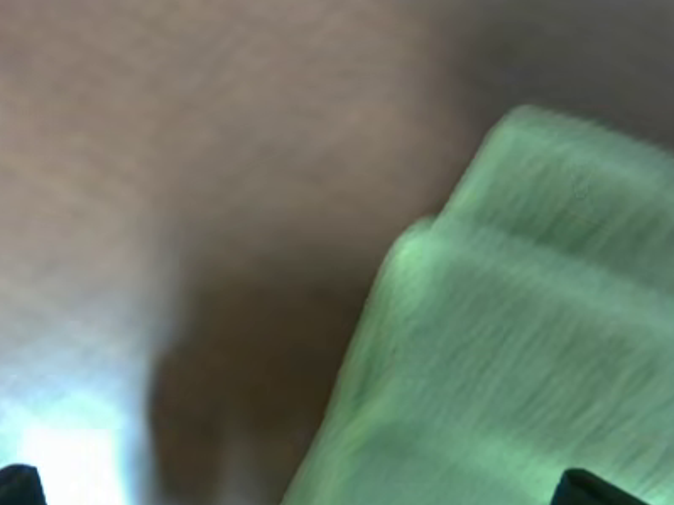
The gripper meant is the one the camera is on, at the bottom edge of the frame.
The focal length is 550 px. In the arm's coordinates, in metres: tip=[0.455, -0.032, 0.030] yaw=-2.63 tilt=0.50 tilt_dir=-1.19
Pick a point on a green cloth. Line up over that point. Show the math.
Green cloth: pixel (593, 333)
Spot straight below the gripper: (276, 446)
Error right in the picture: about 0.079 m
Error up in the picture: about 0.028 m
Picture right, in the arm's axes = (cos(yaw), sin(yaw)) = (cos(-2.63), sin(-2.63)) = (-0.872, -0.490)
Picture up, in the arm's axes = (-sin(yaw), cos(yaw)) = (0.490, -0.872)
Move = error right * picture right + error up * picture up = 0.079 * (-0.872, -0.490) + 0.028 * (0.490, -0.872) = (-0.055, -0.063) m
Goal = tip + move = (0.455, -0.032) + (-0.055, -0.063) = (0.400, -0.095) m
Distance to move = sqrt((-0.055)^2 + (-0.063)^2) = 0.084 m
Lined up before moving (within 0.02 m)? 0.084 >= 0.02, so no
